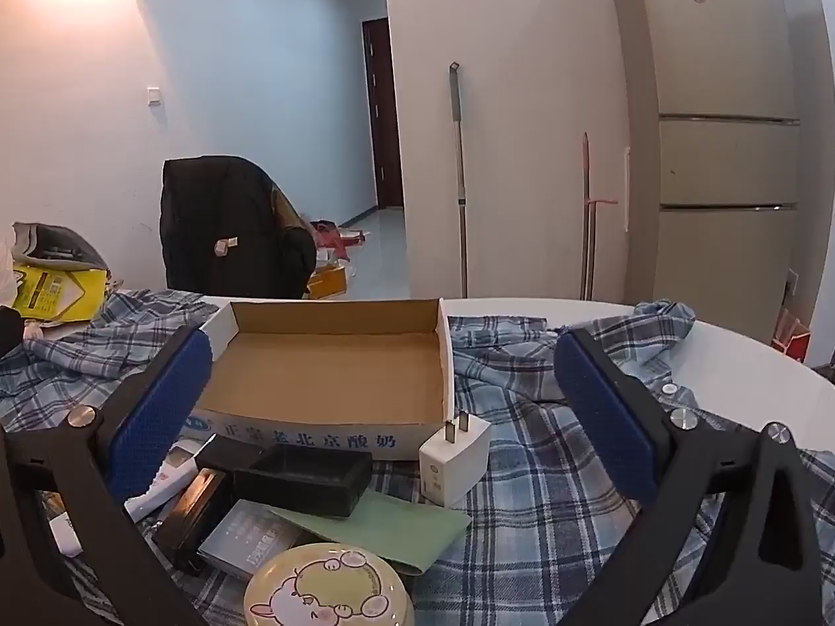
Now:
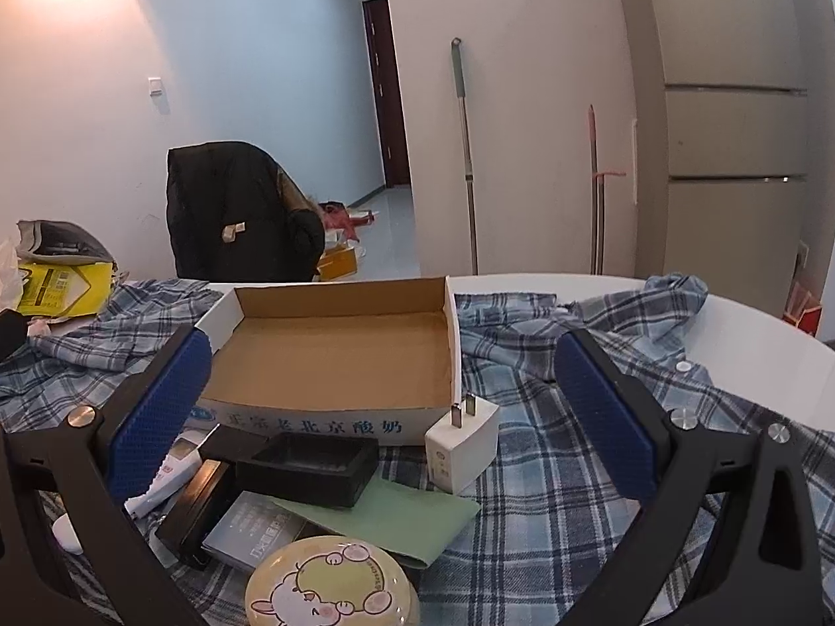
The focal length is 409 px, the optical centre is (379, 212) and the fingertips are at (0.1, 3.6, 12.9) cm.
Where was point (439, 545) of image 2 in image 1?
[432, 554]
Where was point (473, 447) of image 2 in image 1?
[465, 462]
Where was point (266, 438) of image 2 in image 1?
[262, 449]
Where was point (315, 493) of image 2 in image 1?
[312, 503]
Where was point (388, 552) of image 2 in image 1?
[384, 559]
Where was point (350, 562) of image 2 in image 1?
[347, 568]
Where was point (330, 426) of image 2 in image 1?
[325, 440]
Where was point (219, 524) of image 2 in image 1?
[215, 531]
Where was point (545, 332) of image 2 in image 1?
[535, 354]
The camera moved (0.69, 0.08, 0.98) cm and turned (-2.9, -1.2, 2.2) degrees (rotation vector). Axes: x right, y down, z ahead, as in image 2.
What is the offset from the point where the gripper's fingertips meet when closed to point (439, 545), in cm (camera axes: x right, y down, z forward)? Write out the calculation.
Match in image 1: (432, 554)
Lens distortion: too large to triangulate
Depth by eye ≈ 14.1 cm
Right of the camera ≈ 2.8 cm
Down from the camera ≈ 15.5 cm
From the fingertips = (right, down, depth) - fingertips = (2.8, 15.5, 14.1) - (0.1, 3.6, 12.9) = (2.7, 11.9, 1.2) cm
If I closed now, would that point be between the fingertips? no
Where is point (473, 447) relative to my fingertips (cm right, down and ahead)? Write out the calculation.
Match in image 1: (465, 462)
Lens distortion: too large to triangulate
Depth by eye ≈ 19.9 cm
Right of the camera ≈ 5.3 cm
Down from the camera ≈ 13.3 cm
From the fingertips = (right, down, depth) - fingertips = (5.3, 13.3, 19.9) - (0.1, 3.6, 12.9) = (5.2, 9.7, 7.0) cm
If I closed now, would that point be between the fingertips? no
